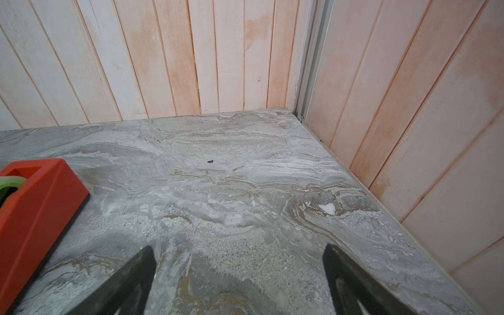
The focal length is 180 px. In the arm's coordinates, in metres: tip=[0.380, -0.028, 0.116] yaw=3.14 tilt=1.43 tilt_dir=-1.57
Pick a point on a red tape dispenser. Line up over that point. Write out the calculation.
Red tape dispenser: at (32, 206)
Going straight down, the gripper lands: below the image
Offset right in the image ≈ -0.219 m
Offset up in the image ≈ 0.072 m
Image right, in the arm's axes = (cos(yaw), sin(yaw)) = (cos(3.14), sin(3.14)) = (-1.000, 0.002)
Image up, in the arm's axes = (-sin(yaw), cos(yaw)) = (-0.002, -1.000)
Move = offset right * image right + offset up * image up = -0.219 * (-1.000, 0.002) + 0.072 * (-0.002, -1.000) = (0.219, -0.072) m
Goal = tip + move = (0.380, -0.028) + (0.219, -0.072) = (0.599, -0.100) m
Distance to move = sqrt(0.219^2 + (-0.072)^2) = 0.231 m
Already lined up (within 0.02 m)? 0.231 >= 0.02, so no
